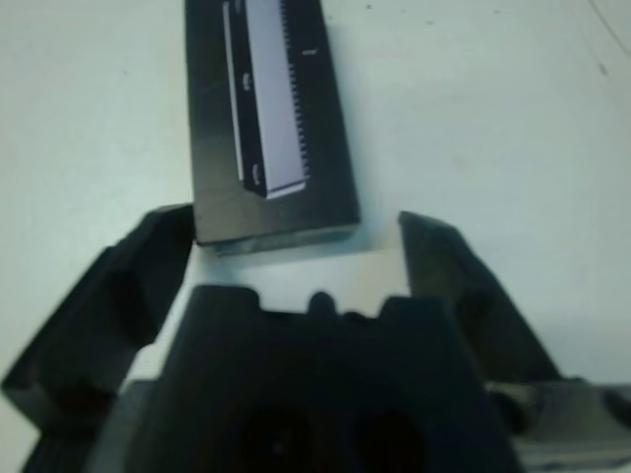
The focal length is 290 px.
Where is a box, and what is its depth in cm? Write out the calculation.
Position in the image: (274, 186)
Edges: (191, 127), (342, 119)
Span in the image = √((342 - 191)² + (127 - 119)²) = 151 px
Real span ≈ 6.2 cm
Depth = focal length × real span / span in the image = 290 × 6.2 / 151 = 11.9 cm
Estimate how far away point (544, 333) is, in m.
0.109
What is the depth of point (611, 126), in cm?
12.4
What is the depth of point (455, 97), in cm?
13.5
